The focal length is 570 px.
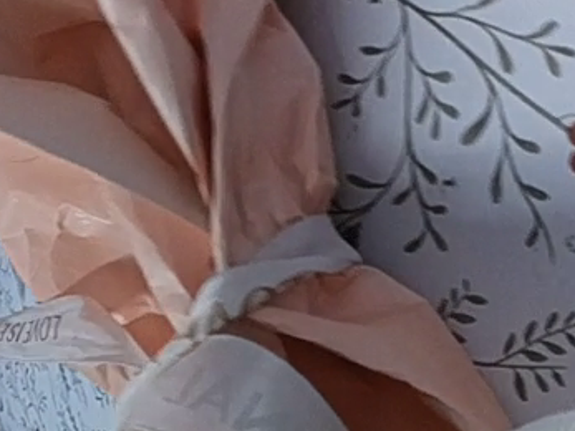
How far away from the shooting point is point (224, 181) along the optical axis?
0.442 feet

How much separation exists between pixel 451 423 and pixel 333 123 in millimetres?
92

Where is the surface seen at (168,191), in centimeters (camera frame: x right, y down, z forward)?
(-3.0, -0.6, 14.2)

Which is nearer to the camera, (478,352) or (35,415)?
(478,352)

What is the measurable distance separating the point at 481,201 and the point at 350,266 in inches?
1.47

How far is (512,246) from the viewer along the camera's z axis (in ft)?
0.414

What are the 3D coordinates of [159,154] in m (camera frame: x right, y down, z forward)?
(-0.035, -0.017, 0.152)

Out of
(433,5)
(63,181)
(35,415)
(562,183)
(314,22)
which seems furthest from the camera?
(35,415)

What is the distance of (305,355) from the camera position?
131 mm

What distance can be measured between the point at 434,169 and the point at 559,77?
0.041 m

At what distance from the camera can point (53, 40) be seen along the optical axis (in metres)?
0.200

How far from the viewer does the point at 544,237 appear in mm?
120

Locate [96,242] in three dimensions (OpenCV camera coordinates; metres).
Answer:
(-0.071, 0.010, 0.201)

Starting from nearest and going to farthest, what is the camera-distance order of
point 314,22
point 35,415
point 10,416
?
1. point 314,22
2. point 35,415
3. point 10,416

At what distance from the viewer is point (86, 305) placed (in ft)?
0.640

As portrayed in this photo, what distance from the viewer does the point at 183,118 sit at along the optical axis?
0.131 m

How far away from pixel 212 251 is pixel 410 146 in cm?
5.8

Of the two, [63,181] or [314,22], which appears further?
[63,181]

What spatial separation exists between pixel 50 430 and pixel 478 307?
1.303 feet

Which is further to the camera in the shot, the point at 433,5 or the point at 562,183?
the point at 433,5

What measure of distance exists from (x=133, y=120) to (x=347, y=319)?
0.085m

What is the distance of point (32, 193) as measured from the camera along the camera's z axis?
204 millimetres

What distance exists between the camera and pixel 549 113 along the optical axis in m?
0.118
